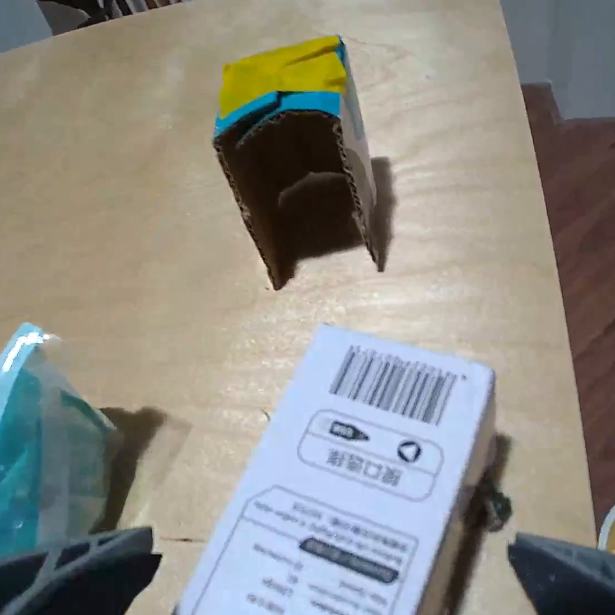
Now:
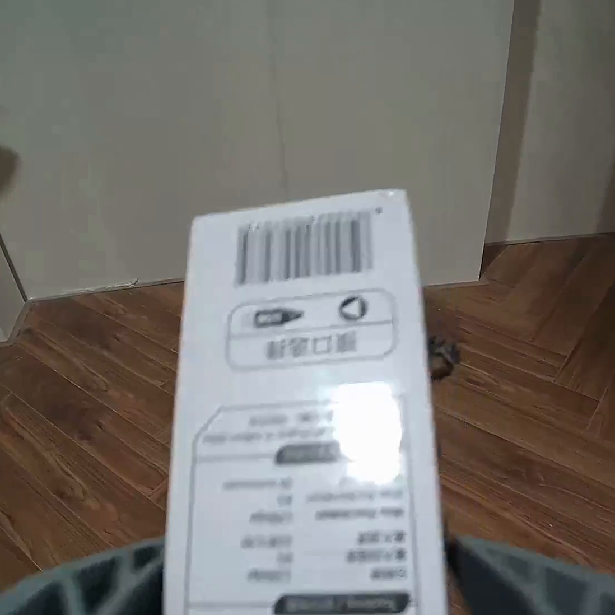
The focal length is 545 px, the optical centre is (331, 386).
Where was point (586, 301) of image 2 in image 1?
out of view
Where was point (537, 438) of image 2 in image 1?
out of view
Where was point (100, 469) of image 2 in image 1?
hidden
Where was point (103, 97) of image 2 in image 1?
out of view
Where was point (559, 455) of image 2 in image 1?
out of view
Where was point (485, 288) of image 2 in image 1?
out of view
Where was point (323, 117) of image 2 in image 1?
out of view
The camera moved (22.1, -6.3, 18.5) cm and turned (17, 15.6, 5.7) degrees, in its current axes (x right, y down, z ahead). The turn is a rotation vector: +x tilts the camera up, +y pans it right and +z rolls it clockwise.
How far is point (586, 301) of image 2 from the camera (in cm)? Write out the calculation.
Match in image 1: out of view, so can't triangulate
Depth by eye ≈ 139.7 cm
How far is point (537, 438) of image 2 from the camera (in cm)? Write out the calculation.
Match in image 1: out of view, so can't triangulate
Depth by eye ≈ 105.8 cm
